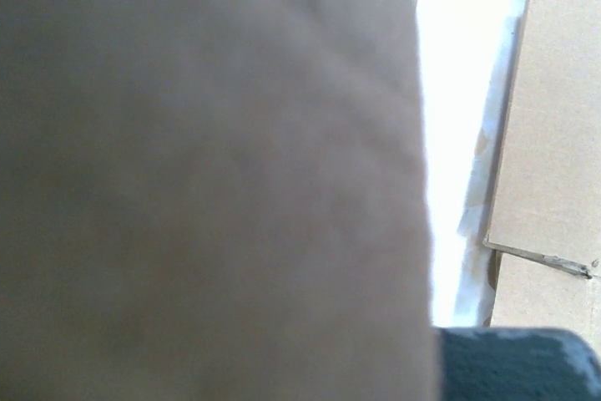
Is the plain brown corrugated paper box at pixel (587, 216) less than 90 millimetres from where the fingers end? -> No
